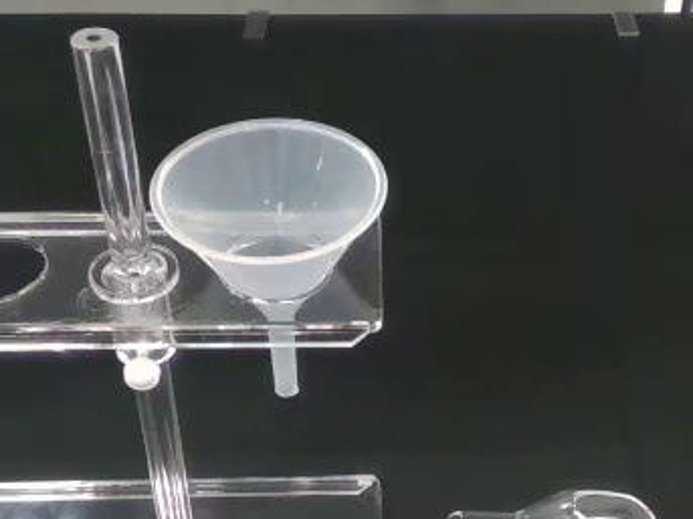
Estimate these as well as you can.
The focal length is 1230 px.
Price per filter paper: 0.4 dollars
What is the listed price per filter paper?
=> 0.4 dollars
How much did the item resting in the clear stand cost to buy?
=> Can't tell from the photo.
Which is farther out, the spot at pixel [568, 39] or the funnel at [267, 209]?
=> the spot at pixel [568, 39]
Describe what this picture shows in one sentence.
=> A translucent funnel sits in a clear plastic stand with an upright clear rod, against a black background, with part of a clear glass-like object at the bottom right.
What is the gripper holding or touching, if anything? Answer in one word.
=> Nothing
